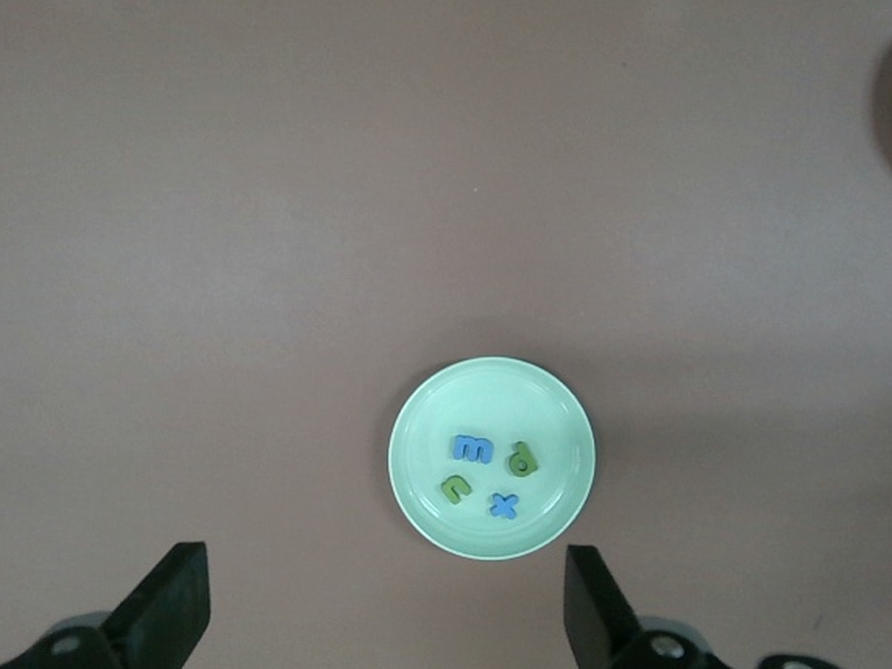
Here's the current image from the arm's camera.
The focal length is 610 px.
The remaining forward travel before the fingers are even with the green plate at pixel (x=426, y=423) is 17.2 in.
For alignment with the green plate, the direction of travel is right.
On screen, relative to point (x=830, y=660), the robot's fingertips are higher.
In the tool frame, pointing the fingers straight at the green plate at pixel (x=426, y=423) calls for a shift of 0.5 in to the right and 1.9 in down.
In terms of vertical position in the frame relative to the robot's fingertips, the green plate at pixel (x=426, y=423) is further up.
